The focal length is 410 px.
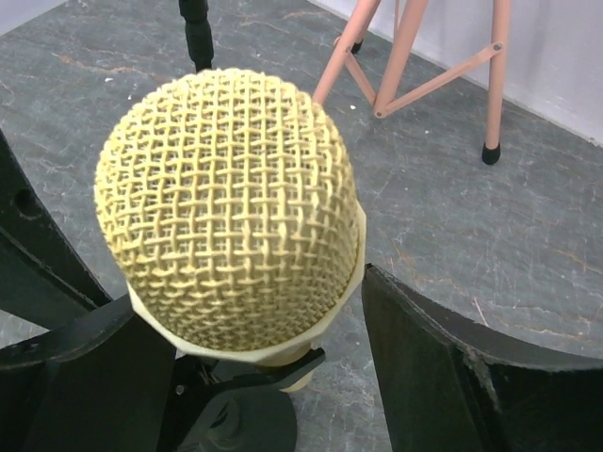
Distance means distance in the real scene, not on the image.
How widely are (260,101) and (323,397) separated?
32.2 cm

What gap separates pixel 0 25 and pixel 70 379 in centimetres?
71.4

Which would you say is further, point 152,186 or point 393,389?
point 393,389

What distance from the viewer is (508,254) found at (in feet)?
1.446

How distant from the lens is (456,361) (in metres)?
0.074

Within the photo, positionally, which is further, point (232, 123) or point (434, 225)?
point (434, 225)

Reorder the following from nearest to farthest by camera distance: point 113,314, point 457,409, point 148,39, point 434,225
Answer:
point 457,409 → point 113,314 → point 434,225 → point 148,39

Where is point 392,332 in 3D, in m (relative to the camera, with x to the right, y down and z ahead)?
(0.024, 0.029, 0.111)

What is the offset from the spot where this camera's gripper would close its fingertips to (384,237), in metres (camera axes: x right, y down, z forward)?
(0.098, -0.005, 0.289)

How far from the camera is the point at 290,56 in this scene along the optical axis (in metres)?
0.571

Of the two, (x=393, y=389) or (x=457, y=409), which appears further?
(x=393, y=389)

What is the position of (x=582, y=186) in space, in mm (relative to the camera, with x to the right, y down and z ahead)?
(330, -46, 497)

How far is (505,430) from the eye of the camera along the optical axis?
0.062m

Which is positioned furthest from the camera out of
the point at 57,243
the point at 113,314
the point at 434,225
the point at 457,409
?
the point at 434,225

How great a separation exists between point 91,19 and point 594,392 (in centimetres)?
71.2

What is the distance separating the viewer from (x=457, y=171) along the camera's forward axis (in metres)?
0.491

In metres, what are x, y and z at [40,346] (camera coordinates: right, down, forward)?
(-0.050, 0.023, 0.075)

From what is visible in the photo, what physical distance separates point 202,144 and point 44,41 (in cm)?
63.0

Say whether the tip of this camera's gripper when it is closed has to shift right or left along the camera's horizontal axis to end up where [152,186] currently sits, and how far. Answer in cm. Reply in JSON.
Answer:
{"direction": "left", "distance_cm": 1.8}

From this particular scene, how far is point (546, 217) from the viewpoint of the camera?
469mm

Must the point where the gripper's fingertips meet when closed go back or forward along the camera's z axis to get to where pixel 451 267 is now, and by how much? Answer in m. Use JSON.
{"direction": "forward", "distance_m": 0.278}

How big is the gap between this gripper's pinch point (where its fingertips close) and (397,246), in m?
0.306

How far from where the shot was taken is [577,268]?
0.441 meters

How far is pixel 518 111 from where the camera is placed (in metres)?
0.552

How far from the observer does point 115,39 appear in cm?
56.2

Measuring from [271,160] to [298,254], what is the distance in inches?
0.75

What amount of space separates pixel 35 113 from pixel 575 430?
1.931ft
